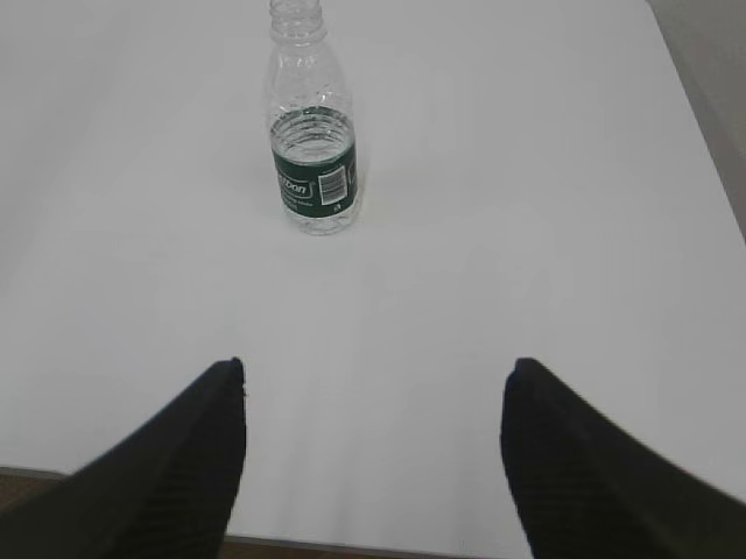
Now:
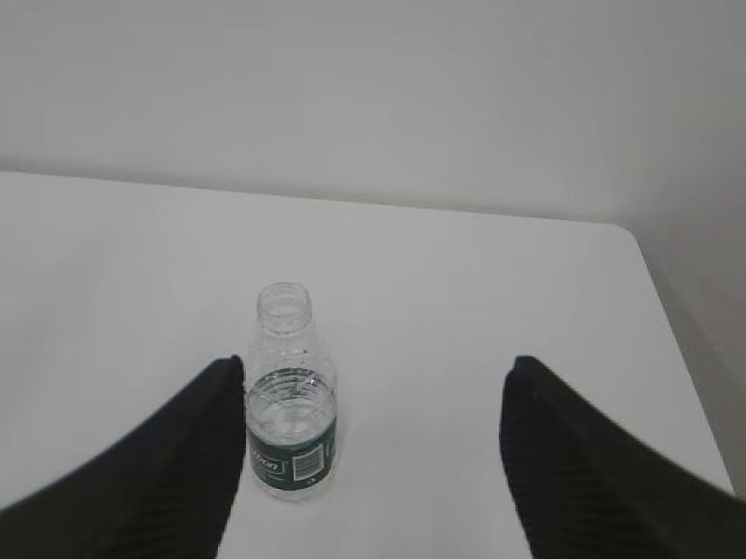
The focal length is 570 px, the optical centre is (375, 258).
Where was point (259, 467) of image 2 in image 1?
[288, 195]
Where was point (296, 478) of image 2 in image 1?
[324, 201]
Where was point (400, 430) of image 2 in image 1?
[417, 176]
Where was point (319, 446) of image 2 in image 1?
[342, 168]
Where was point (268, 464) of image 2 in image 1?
[297, 188]
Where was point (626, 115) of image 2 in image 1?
out of view
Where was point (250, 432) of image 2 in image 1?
[276, 156]
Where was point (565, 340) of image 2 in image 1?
[578, 95]
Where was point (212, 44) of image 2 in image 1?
out of view
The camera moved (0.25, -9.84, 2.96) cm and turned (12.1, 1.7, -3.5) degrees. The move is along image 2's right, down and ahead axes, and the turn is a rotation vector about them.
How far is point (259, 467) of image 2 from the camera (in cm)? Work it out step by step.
Same point in image 1: (288, 195)
Lens distortion: small
Without the rotation = (288, 195) rotated by (-12.1, -1.7, 3.5) degrees = (271, 310)
Shift in y = 310 - 467 = -157 px
Pixels from centre = 310 - 258 = 52 px
Depth = (focal length * move down - pixels from centre * move ahead) / shift = (570 * (-9.84) - 52 * 2.96) / (-157) = (-5608.8 - 153.92) / (-157) = -5762.72 / (-157) = 36.7 cm
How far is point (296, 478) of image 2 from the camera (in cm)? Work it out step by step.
Same point in image 1: (324, 201)
Lens distortion: small
Without the rotation = (324, 201) rotated by (-12.1, -1.7, 3.5) degrees = (307, 318)
Shift in y = 318 - 478 = -160 px
Pixels from centre = 318 - 258 = 60 px
Depth = (focal length * move down - pixels from centre * move ahead) / shift = (570 * (-9.84) - 60 * 2.96) / (-160) = (-5608.8 - 177.6) / (-160) = -5786.4 / (-160) = 36.2 cm
